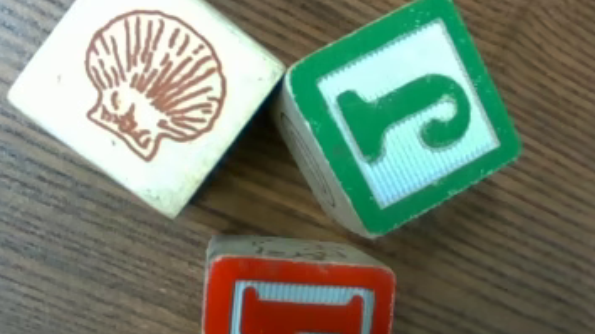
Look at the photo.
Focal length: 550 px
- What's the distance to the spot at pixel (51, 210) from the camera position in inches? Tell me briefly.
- Close to 4.2 inches.
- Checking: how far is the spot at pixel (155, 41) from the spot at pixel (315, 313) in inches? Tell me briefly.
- Straight line: 1.9 inches.
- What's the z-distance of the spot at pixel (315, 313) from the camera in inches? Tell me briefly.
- That's 3.3 inches.
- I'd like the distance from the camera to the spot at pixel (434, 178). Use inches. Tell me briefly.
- Roughly 3.4 inches from the viewpoint.
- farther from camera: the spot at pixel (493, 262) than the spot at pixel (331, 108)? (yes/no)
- yes
